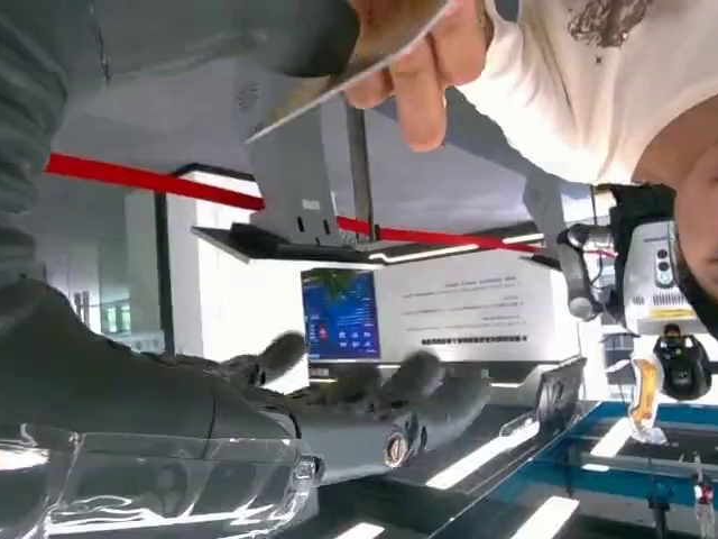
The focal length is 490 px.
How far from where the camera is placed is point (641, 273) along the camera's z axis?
155.8 centimetres

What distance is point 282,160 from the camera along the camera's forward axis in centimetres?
133.7

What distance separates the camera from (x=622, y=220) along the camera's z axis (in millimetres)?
1641

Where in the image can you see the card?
[349, 69]

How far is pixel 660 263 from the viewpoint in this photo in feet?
4.986

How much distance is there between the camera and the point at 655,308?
153.0 centimetres

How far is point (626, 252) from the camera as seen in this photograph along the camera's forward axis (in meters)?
1.598
